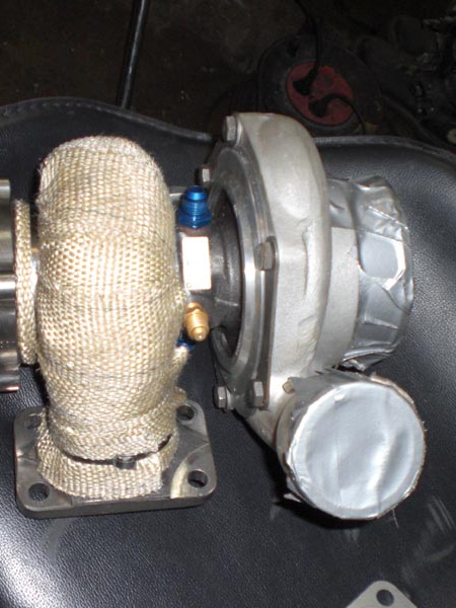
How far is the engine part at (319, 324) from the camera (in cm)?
46.1
